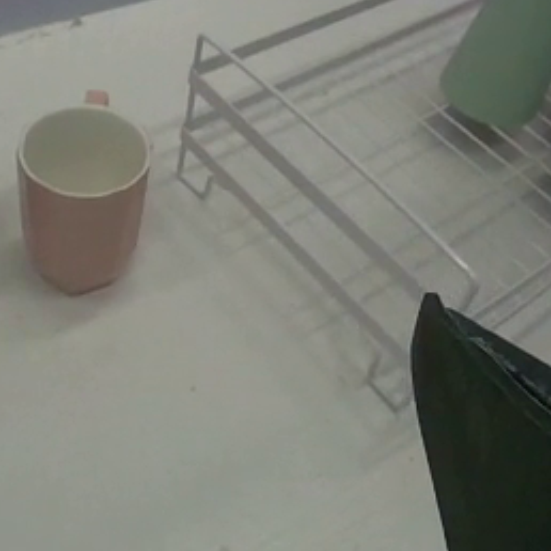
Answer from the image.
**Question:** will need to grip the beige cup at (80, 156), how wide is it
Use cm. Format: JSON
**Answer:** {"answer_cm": 7.5}

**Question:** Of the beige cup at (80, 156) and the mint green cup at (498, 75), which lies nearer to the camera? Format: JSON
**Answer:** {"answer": "beige cup"}

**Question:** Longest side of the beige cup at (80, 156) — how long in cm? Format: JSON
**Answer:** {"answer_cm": 12.5}

